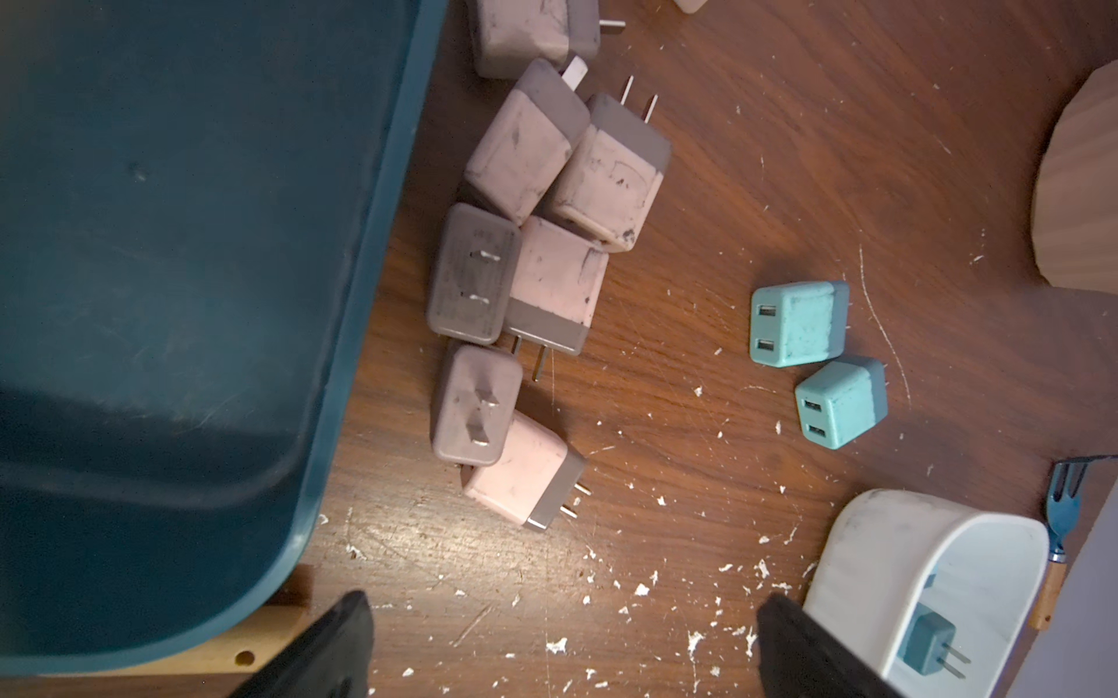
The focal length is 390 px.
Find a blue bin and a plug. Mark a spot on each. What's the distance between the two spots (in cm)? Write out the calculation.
Blue bin: pixel (207, 132), depth ≈ 13.7 cm
Plug: pixel (526, 485), depth ≈ 17.7 cm
Difference in the image plane ≈ 16.8 cm
Depth difference = 17.7 - 13.7 = 4.0 cm
Straight-line distance = sqrt(difference in the image plane^2 + depth difference^2) = sqrt(16.8^2 + 4.0^2) = 17.3 cm
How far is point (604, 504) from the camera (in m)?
0.227
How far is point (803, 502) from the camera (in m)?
0.290
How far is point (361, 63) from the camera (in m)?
0.147
